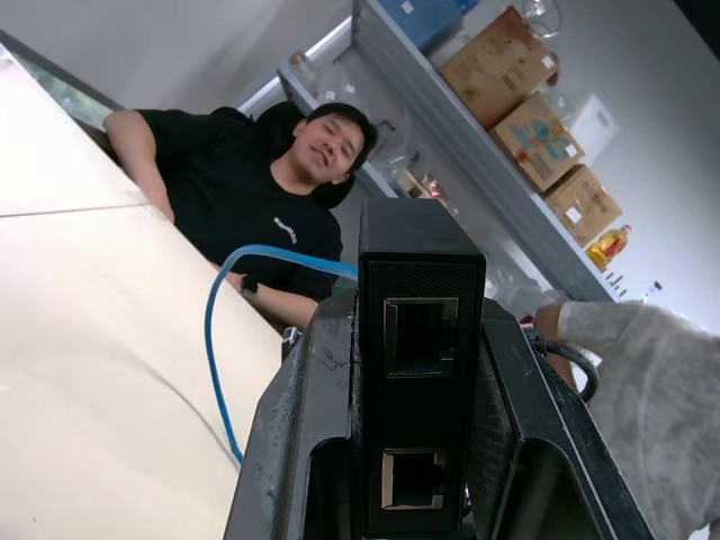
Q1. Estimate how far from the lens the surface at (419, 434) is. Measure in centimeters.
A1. 7.5

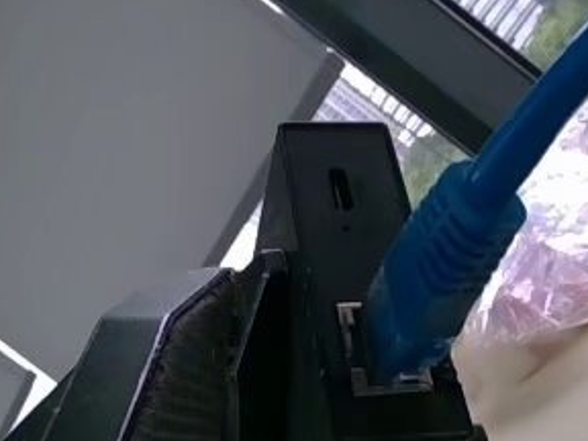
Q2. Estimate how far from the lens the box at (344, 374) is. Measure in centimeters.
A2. 11.5

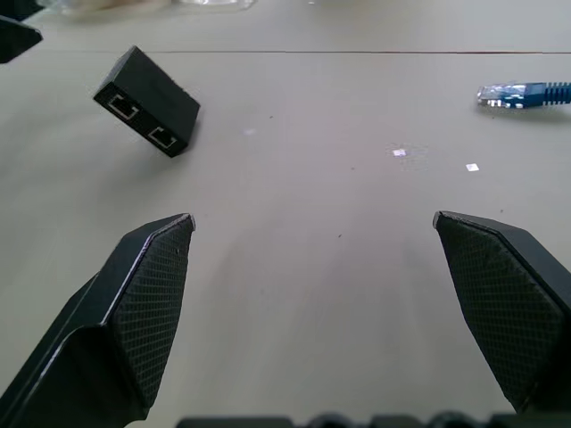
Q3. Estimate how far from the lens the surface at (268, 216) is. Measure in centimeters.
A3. 15.1

